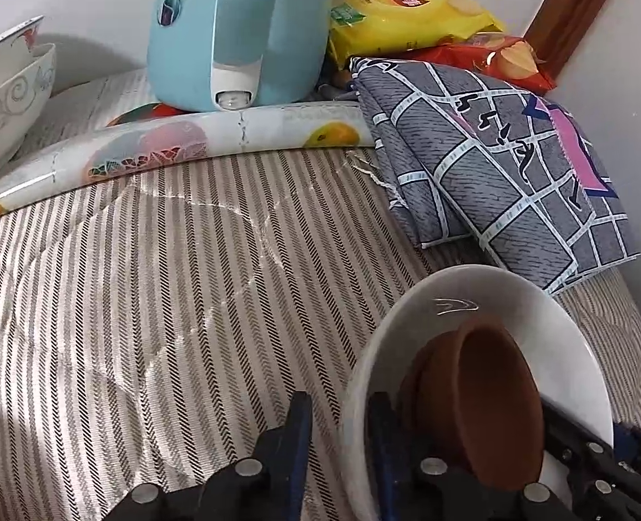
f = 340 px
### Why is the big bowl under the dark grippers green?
It's white, not green.

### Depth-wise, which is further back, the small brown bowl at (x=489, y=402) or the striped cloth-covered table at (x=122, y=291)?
The striped cloth-covered table

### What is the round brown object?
Bowl

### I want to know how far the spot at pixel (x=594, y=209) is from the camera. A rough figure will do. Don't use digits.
Twenty-four centimetres

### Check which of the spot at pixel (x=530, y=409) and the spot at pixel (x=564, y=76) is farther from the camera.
The spot at pixel (x=564, y=76)

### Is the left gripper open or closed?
Open

